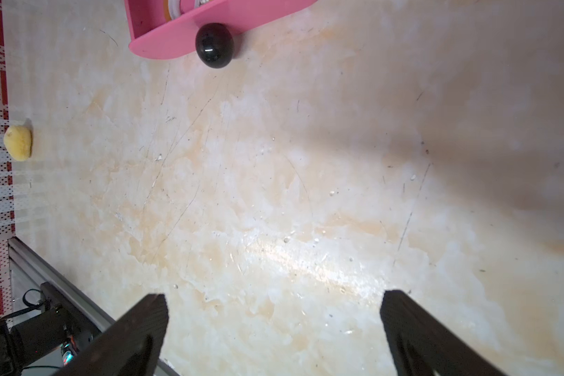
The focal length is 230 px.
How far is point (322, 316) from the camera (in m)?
0.190
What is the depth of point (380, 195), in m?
0.162
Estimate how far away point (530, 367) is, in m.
0.131
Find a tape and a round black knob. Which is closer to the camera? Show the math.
Tape: pixel (172, 5), depth ≈ 21.9 cm
Round black knob: pixel (214, 42), depth ≈ 17.9 cm
Comparison: 17.9 < 21.9
Closer: round black knob
